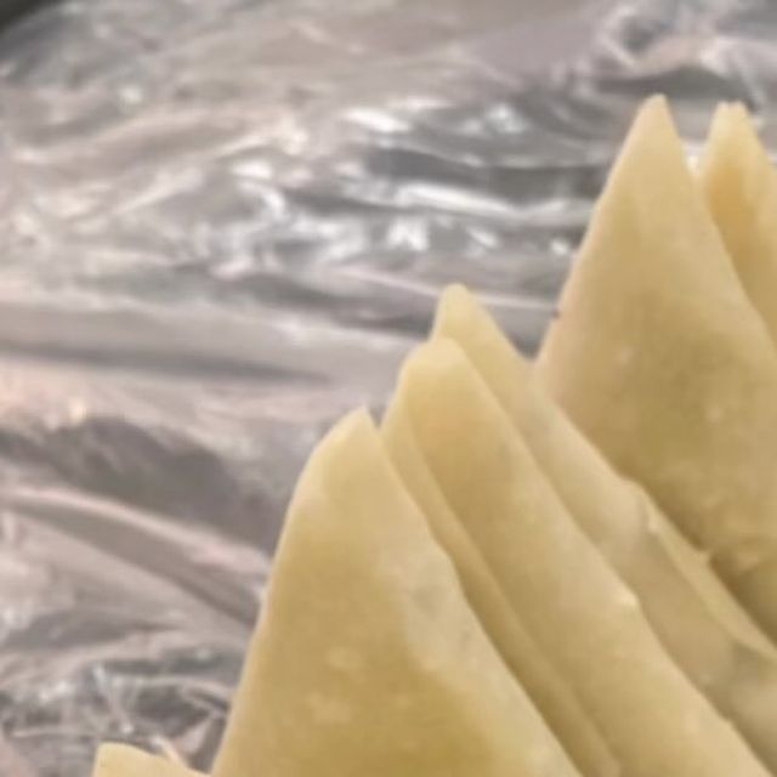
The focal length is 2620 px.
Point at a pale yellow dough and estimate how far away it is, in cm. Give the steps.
Location: (374, 642)
Opposite edges: (308, 464), (425, 773)
Size in the image = √((425 - 308)² + (773 - 464)²) = 330 px
Physical size ≈ 4.5 cm
Distance from the camera = focal length × physical size / size in the image = 2620 × 4.5 / 330 = 35.7 cm
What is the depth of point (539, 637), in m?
0.382
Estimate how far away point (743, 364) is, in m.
0.425
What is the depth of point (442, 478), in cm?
37.7
